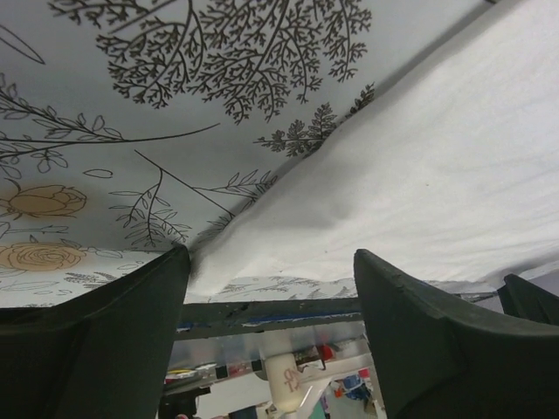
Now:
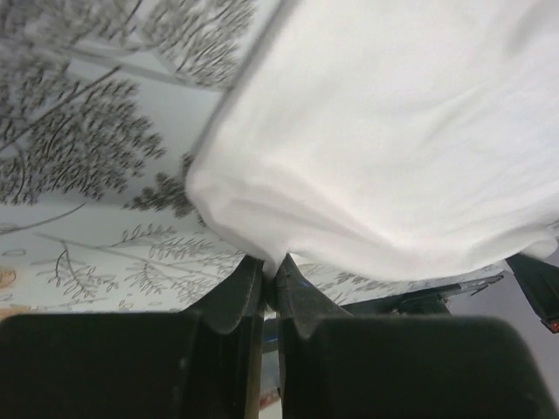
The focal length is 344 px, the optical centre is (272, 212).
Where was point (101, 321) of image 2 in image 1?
on the gripper
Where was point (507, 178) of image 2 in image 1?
out of view
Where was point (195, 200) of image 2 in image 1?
[339, 151]
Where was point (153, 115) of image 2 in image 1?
[383, 10]
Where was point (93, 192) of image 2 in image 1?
[238, 110]
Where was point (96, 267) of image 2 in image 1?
[179, 212]
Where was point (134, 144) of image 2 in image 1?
[330, 50]
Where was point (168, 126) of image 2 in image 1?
[385, 34]
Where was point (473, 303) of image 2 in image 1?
hidden
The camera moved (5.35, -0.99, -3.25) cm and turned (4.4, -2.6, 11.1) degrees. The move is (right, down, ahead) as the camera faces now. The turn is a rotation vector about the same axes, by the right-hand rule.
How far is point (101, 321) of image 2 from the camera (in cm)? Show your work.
Same point in image 1: it moves with the camera, so can't triangulate
Estimated depth ≈ 3.4 cm
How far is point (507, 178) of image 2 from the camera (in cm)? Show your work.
Same point in image 1: out of view, so can't triangulate
Estimated depth ≈ 24.6 cm
